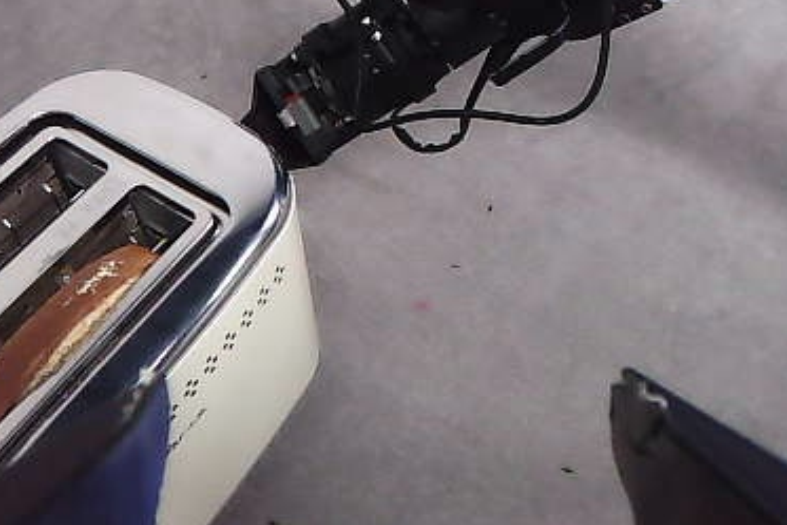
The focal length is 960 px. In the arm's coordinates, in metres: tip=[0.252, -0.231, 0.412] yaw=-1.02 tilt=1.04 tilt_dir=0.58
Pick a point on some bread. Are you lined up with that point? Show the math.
Bread: at (68, 317)
Going straight down, the gripper lands: below the image
Offset right in the image ~ -0.147 m
Offset up in the image ~ 0.157 m
Image right, in the arm's axes = (cos(yaw), sin(yaw)) = (cos(-1.02), sin(-1.02)) = (0.523, -0.852)
Image up, in the arm's axes = (-sin(yaw), cos(yaw)) = (0.852, 0.523)
Move = offset right * image right + offset up * image up = -0.147 * (0.523, -0.852) + 0.157 * (0.852, 0.523) = (0.057, 0.207) m
Target = tip + move = (0.252, -0.231) + (0.057, 0.207) = (0.309, -0.024) m
Distance to move = sqrt(0.057**2 + 0.207**2) = 0.215 m
Lined up (within 0.02 m)? 0.215 >= 0.02, so no
